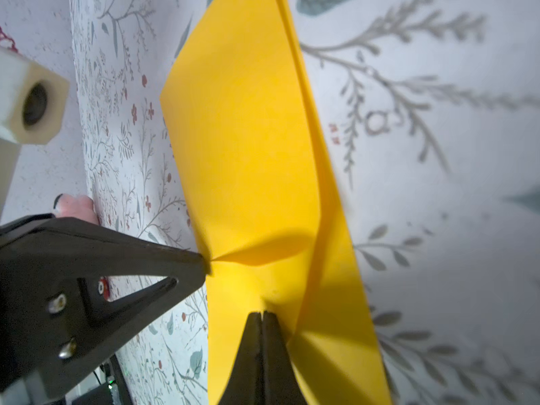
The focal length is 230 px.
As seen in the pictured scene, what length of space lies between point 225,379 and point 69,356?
0.076 meters

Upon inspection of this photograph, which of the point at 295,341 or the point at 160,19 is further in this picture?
the point at 160,19

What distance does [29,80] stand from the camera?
0.284 feet

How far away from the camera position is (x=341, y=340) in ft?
0.245

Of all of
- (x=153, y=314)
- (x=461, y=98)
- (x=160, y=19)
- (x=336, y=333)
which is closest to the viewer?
(x=461, y=98)

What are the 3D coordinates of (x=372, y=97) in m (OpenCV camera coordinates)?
(0.027, -0.026, 0.060)

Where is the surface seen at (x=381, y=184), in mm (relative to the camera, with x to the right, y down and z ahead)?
(30, -5, 61)

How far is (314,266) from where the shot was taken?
0.078 m

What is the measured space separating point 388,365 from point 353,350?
10 millimetres

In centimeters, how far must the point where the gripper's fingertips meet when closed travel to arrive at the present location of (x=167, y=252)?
6.1

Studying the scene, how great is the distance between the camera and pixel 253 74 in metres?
0.087

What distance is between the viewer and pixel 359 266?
2.69 inches

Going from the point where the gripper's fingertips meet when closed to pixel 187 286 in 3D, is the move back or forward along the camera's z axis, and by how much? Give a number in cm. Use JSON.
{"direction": "forward", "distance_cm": 2.8}

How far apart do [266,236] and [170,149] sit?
10.2cm

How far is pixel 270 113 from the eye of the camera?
0.273 ft

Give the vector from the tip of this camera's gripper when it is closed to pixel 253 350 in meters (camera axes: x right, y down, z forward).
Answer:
(-0.002, -0.005, -0.023)

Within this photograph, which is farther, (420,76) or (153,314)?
(153,314)

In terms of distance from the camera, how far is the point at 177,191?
0.154 m

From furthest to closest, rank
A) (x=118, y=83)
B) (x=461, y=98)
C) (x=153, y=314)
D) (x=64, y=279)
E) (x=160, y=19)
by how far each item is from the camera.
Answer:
(x=118, y=83) → (x=160, y=19) → (x=153, y=314) → (x=64, y=279) → (x=461, y=98)

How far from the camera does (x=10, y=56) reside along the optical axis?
0.260ft

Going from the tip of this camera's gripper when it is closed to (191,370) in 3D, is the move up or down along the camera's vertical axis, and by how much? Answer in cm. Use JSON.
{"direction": "down", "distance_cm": 6.9}

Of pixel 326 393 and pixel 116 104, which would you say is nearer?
pixel 326 393

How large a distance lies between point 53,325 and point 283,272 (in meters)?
0.099

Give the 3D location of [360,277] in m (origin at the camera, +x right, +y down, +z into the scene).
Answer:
(0.027, 0.021, 0.069)

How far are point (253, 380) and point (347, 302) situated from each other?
0.112ft

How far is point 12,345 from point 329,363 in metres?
0.118

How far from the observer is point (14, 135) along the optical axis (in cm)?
8.7
